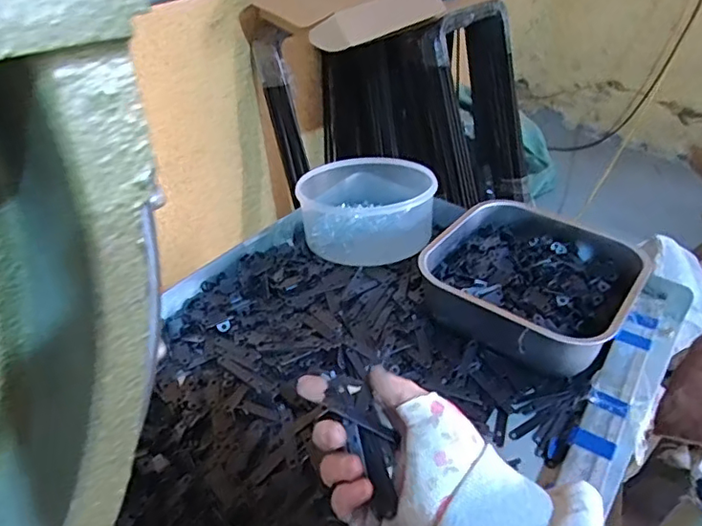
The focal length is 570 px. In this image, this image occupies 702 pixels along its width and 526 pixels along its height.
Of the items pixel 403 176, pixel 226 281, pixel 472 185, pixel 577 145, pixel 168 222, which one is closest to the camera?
pixel 226 281

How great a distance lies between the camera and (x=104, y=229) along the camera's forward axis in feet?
0.370

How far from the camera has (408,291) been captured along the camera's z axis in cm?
56.0

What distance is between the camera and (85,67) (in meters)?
0.099

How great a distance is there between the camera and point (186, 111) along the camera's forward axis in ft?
4.332

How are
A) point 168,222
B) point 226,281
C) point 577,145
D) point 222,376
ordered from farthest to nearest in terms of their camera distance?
point 577,145 → point 168,222 → point 226,281 → point 222,376

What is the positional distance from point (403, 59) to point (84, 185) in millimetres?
1502

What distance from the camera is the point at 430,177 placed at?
24.66 inches

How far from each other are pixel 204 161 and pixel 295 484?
114.3cm

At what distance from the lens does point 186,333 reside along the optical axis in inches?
20.82

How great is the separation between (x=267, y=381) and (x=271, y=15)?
43.74 inches

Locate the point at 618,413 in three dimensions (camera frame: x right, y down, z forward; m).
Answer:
(0.208, 0.117, 0.446)

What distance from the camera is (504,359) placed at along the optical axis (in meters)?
0.503

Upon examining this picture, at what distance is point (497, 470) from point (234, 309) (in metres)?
0.306

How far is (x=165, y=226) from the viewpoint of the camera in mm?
1385

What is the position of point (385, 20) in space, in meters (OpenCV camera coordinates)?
(0.076, -0.526, 1.242)

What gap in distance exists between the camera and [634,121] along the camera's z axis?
2.489 metres

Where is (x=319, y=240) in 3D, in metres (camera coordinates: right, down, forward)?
(-0.034, -0.025, 0.634)

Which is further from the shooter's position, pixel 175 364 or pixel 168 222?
pixel 168 222

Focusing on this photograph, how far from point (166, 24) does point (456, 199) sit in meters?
0.867

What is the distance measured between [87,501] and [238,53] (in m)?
1.415

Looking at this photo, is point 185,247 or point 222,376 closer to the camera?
point 222,376

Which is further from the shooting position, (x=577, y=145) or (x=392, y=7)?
(x=577, y=145)
